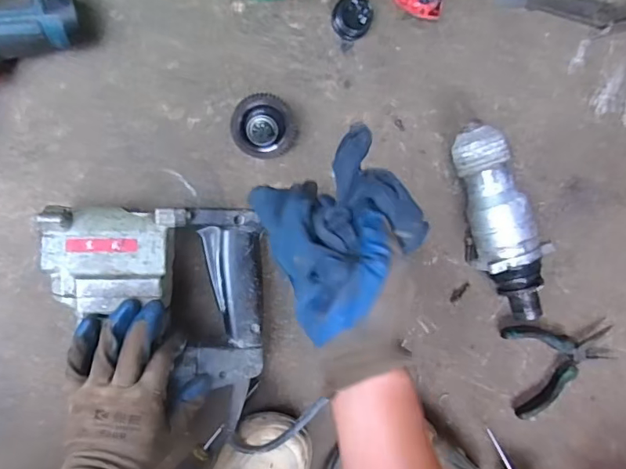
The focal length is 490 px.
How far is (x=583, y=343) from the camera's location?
643 millimetres

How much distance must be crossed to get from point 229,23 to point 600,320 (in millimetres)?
558

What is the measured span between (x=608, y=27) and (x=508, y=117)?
150 millimetres

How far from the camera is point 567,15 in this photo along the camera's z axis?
63.2 cm

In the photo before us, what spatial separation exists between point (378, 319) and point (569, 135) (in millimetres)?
423

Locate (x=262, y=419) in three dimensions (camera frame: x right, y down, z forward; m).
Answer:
(-0.054, 0.198, 0.507)

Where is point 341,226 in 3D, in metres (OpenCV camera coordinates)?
(0.020, -0.005, 0.394)

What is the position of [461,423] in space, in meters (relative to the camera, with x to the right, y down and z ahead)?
(0.173, 0.227, 0.601)

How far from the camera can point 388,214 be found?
387mm

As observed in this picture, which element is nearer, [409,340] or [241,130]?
[241,130]

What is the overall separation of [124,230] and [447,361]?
402mm

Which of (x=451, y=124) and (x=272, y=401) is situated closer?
(x=272, y=401)

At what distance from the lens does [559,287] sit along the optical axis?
2.123 feet

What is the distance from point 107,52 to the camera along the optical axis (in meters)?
0.50

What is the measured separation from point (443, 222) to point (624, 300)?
254 millimetres

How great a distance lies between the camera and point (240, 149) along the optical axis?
0.53 metres

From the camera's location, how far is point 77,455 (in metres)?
0.39

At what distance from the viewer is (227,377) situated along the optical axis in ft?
1.55

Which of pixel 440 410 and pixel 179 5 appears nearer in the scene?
pixel 179 5

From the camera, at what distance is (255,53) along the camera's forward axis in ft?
1.75

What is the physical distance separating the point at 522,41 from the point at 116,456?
2.028 feet
